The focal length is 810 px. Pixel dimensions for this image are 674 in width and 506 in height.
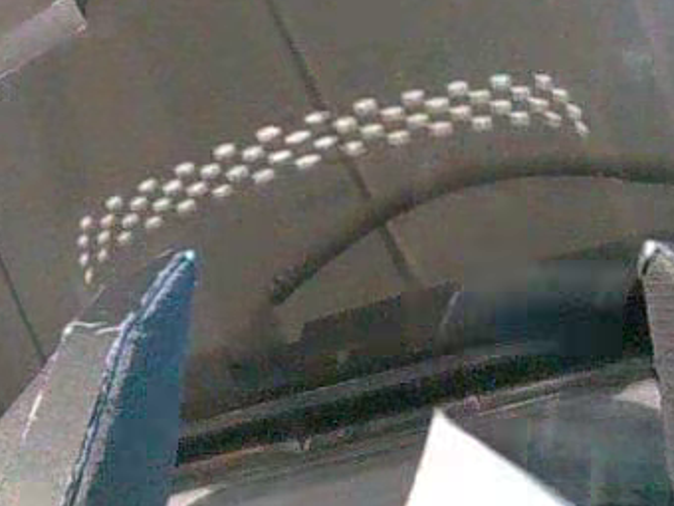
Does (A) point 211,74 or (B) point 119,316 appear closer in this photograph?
(B) point 119,316

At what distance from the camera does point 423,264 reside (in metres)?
0.41

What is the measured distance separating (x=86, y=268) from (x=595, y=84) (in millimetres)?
269

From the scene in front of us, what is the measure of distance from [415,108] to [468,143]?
31 mm

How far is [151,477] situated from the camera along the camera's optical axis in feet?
0.28

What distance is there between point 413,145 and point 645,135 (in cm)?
10.9

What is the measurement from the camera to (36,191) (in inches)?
16.03

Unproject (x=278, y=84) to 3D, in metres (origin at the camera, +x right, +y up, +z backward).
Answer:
(-0.027, 0.079, -0.380)

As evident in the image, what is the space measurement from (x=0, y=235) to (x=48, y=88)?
83 millimetres

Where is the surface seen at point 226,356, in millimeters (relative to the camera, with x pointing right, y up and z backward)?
(-59, -56, -434)

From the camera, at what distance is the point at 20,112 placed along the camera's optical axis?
394mm

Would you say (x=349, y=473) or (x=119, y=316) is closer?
(x=119, y=316)

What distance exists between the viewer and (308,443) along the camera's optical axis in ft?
1.45

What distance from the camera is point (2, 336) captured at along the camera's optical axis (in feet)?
1.42

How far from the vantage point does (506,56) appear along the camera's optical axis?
1.220 feet

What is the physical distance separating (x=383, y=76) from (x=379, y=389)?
0.17 m

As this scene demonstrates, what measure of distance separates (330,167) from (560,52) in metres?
0.12

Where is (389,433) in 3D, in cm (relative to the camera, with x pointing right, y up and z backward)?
(2.9, -9.7, -43.2)

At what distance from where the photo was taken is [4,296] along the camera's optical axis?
426 millimetres

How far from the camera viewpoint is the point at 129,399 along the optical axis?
0.262ft
